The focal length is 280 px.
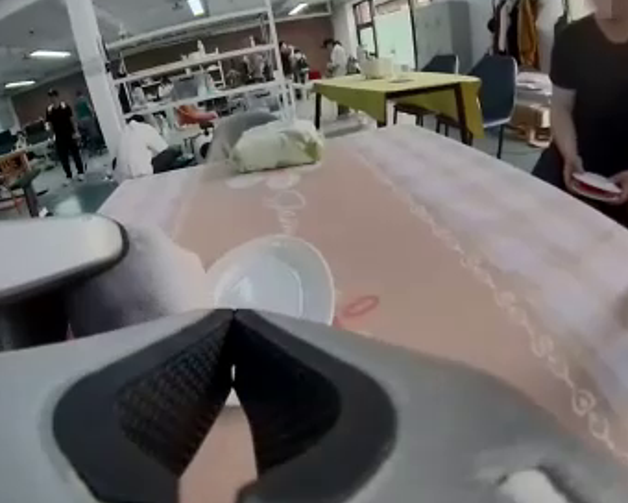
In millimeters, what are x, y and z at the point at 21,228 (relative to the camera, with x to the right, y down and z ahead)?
(-112, -1, 72)

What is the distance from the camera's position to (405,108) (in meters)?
1.971

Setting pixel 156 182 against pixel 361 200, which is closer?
pixel 361 200

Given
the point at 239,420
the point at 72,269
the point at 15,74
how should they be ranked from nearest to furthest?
the point at 72,269
the point at 239,420
the point at 15,74

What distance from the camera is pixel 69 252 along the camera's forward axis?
8.6cm

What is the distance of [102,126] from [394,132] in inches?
114.39

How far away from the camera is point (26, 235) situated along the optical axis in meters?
0.074

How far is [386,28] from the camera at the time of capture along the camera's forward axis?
417.6 centimetres

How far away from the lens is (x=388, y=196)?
0.367 meters

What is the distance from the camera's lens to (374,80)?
150.5 cm

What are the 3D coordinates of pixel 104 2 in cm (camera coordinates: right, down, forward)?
(-244.8, -295.2, 183.7)

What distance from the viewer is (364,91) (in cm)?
127.1

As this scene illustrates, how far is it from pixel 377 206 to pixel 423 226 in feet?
0.212

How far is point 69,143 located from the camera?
2.930 metres

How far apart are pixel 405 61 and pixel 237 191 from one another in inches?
212.65

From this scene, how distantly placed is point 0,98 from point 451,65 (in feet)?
21.954

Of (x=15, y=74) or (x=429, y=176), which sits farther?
(x=15, y=74)

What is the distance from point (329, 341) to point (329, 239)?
224 millimetres

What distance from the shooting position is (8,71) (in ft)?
6.993

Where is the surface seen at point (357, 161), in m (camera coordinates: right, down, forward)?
(0.078, -0.147, 0.466)

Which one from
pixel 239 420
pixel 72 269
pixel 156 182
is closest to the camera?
pixel 72 269

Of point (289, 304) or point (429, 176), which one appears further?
point (429, 176)

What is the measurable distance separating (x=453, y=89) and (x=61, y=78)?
214.62 inches
